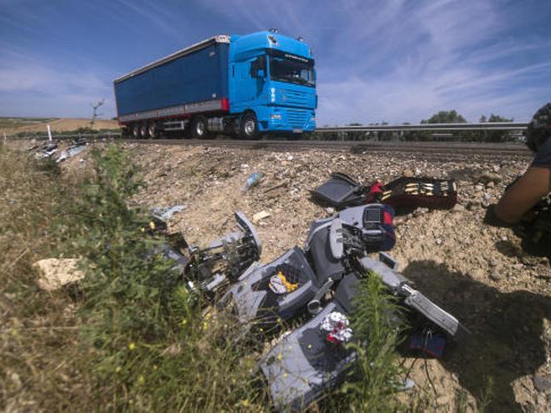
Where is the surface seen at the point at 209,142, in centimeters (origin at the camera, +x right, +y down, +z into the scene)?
(-204, -206, 1013)

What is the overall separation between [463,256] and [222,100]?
32.8ft

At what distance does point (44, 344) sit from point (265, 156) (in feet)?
17.5

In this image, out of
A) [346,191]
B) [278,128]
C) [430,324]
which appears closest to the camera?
[430,324]

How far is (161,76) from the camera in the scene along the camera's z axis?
50.8 ft

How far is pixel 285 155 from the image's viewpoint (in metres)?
6.45

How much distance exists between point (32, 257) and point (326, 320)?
241 cm

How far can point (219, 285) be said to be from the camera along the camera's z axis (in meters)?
2.80

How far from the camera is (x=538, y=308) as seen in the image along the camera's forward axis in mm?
2393

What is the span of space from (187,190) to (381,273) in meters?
5.02

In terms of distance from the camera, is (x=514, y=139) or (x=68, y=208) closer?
(x=68, y=208)

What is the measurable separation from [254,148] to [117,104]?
17116mm

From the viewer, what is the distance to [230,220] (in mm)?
4699

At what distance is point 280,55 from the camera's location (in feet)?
31.9

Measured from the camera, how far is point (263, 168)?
19.8 feet

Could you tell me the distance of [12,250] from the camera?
2.77m

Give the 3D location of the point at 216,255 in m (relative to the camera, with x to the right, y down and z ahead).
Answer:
(-0.56, 0.48, 3.07)

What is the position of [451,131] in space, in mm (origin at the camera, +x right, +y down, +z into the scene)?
(6127, -2617, 10192)

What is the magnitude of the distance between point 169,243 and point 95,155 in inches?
54.3

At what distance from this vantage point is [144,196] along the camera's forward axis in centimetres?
713

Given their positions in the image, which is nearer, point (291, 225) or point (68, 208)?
point (68, 208)

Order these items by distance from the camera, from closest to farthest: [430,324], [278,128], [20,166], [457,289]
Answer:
[430,324] → [457,289] → [20,166] → [278,128]
